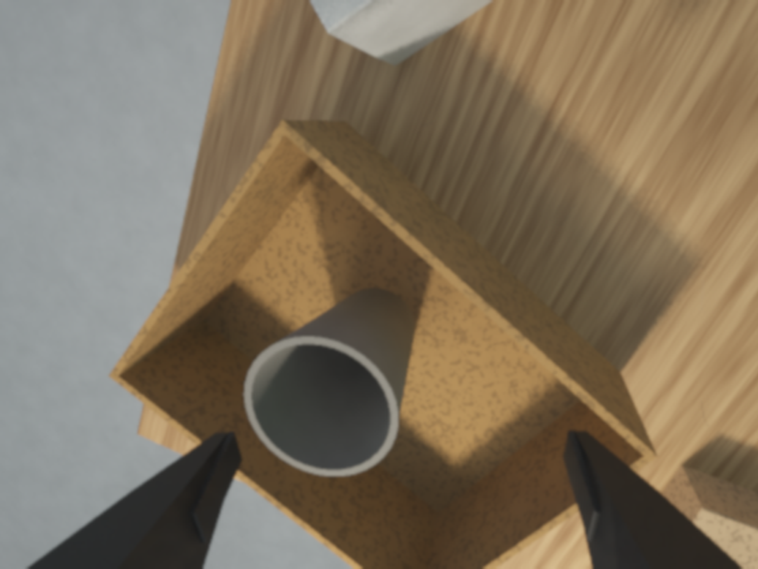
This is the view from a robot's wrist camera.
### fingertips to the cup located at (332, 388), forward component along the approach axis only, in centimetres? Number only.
8.8

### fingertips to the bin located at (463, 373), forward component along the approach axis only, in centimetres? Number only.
11.5

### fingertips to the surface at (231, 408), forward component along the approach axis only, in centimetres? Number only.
9.3

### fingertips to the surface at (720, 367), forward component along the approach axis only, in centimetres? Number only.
9.9

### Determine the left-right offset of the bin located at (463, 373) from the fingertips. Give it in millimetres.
right 26

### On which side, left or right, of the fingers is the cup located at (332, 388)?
left

